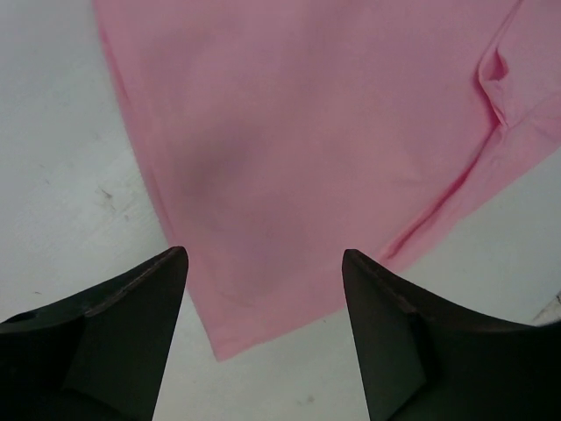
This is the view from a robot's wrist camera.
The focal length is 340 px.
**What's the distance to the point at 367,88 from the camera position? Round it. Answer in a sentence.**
Along the camera's viewing axis, the point at 367,88 is 12 in out.

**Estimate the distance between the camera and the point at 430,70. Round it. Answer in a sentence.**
The z-distance from the camera to the point at 430,70 is 13 in.

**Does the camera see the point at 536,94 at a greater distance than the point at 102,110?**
Yes

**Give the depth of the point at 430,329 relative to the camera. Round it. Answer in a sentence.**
Seen from the camera, the point at 430,329 lies at a depth of 3 in.

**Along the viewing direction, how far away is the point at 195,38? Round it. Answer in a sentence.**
From where the picture was taken, the point at 195,38 is about 11 in away.

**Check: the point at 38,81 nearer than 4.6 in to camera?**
No

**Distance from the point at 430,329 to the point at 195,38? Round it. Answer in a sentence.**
The distance separating the point at 195,38 and the point at 430,329 is roughly 11 in.

